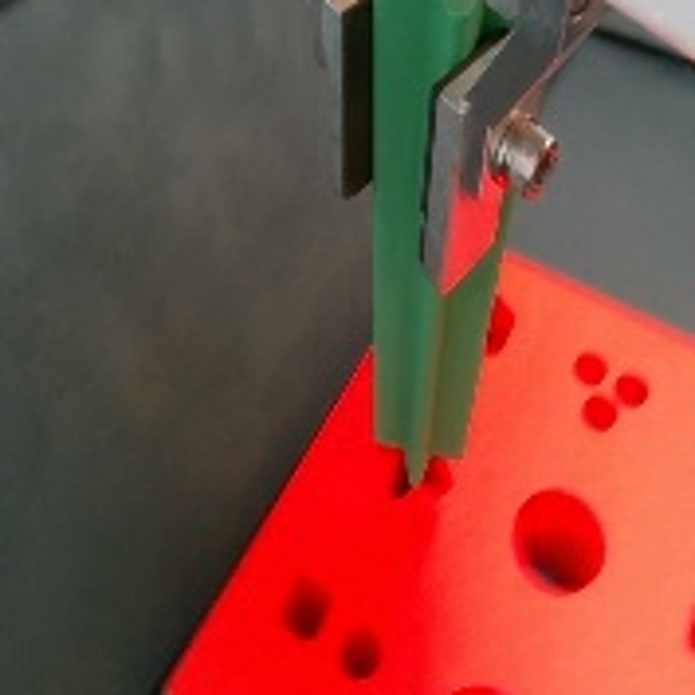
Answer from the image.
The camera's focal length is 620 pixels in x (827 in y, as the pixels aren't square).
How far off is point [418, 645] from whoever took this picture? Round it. Around 23 cm.
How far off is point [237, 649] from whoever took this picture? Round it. Around 23 cm.
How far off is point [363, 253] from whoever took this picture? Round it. Around 37 cm.
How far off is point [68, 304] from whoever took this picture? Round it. Around 27 cm.
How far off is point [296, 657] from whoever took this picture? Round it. Around 23 cm.
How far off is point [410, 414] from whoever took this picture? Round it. Around 20 cm.
